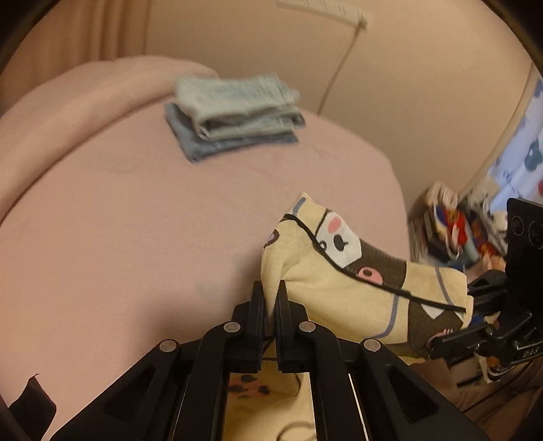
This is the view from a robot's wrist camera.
distance from camera to the surface at (96, 231) (inches)? Tell me briefly.
I'd say 7.8 in.
Could you tell me how far apart the surface at (398, 155) and the surface at (358, 309) really are (inches)? Tell me briefly.
Close to 37.0 in.
Find the distance between the surface at (322, 265) and the surface at (96, 231). (in inches) Tell me briefly.
Just about 10.4 in.
